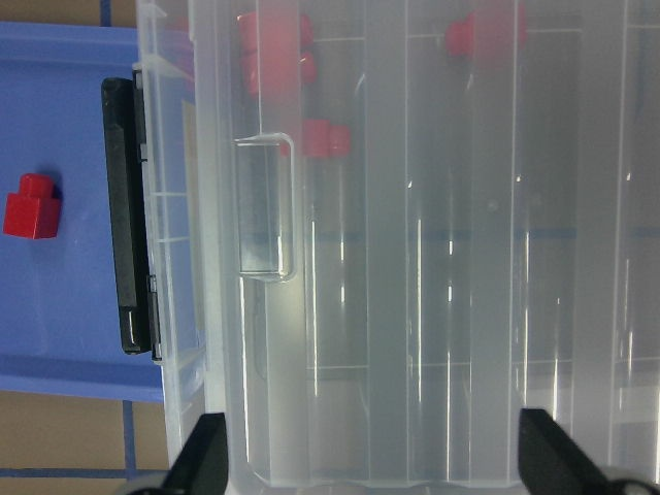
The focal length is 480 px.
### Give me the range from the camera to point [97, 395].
I'd estimate 0.447 meters.

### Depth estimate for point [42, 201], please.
0.425 meters or so.

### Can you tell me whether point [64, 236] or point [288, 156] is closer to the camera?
The nearer one is point [288, 156].

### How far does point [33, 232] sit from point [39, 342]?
~0.114 meters

